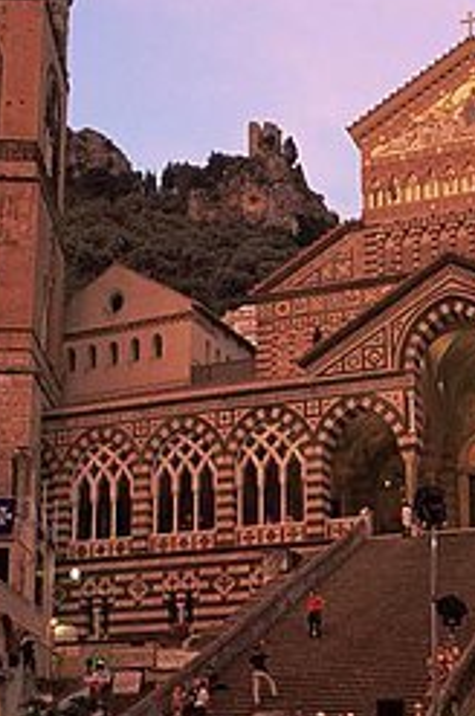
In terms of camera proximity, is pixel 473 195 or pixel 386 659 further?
pixel 473 195

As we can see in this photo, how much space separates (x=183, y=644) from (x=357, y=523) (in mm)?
6766

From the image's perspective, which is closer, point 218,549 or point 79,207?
point 218,549

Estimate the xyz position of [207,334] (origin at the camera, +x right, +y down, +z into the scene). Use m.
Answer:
(-1.14, -0.83, 47.07)

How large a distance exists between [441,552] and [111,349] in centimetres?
1934

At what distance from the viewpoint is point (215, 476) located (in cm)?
4044

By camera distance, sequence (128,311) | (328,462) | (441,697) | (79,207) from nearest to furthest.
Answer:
(441,697) < (328,462) < (128,311) < (79,207)

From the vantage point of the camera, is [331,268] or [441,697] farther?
[331,268]

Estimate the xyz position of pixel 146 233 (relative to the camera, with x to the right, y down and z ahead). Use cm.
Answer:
(-555, -754, 7667)

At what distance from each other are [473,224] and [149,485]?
14.8m

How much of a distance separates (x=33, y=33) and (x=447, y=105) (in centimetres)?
1532

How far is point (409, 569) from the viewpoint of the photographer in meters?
30.0

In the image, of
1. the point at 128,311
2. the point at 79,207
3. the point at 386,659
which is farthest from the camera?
the point at 79,207

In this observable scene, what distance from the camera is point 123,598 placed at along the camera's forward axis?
133 ft

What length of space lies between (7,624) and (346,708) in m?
9.23

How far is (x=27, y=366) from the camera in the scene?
41.6 meters

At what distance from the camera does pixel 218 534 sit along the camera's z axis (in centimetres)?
3961

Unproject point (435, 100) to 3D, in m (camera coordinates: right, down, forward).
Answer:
(7.41, -9.45, 45.38)

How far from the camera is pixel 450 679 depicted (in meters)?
19.6

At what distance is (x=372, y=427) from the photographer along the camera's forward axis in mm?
40371

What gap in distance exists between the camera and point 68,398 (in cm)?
4636

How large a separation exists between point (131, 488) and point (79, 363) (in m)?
7.34

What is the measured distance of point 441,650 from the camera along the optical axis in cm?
2170
